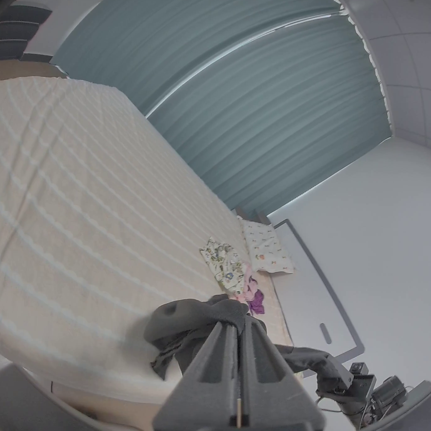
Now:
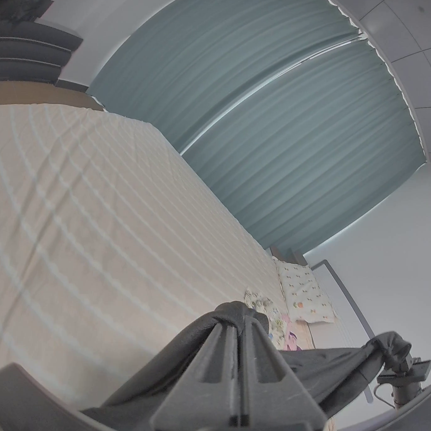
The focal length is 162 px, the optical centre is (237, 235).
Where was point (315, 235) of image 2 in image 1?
[279, 196]
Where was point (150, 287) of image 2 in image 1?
[122, 227]
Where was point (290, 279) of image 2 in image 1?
[253, 235]
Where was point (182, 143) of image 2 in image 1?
[148, 105]
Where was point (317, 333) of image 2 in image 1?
[278, 283]
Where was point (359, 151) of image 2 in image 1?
[324, 119]
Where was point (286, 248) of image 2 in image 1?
[251, 209]
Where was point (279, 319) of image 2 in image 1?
[238, 261]
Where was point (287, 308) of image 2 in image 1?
[250, 260]
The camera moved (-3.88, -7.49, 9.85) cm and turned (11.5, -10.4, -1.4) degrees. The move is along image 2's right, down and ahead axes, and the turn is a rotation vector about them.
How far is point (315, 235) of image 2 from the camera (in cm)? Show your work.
In image 1: (279, 196)
Lens distortion: too large to triangulate
Depth by eye ≈ 185.1 cm
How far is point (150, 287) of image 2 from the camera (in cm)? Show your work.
In image 1: (122, 227)
Lens distortion: too large to triangulate
Depth by eye ≈ 37.2 cm
